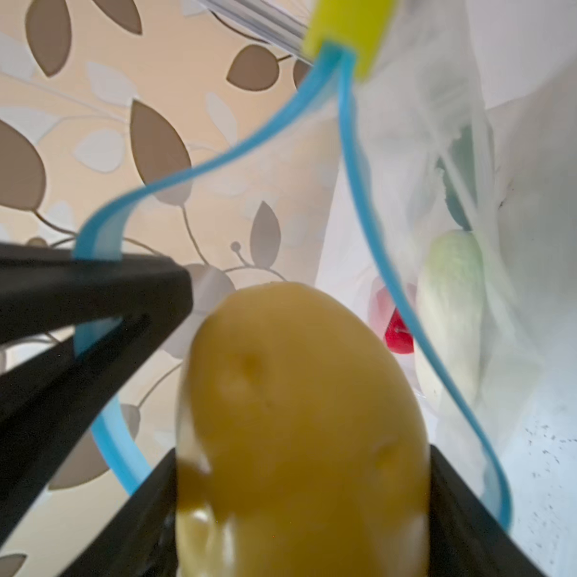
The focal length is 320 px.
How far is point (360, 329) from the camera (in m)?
0.09
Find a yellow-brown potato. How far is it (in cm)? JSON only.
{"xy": [304, 424], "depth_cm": 6.9}
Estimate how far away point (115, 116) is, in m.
0.48
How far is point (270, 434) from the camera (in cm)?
6.9
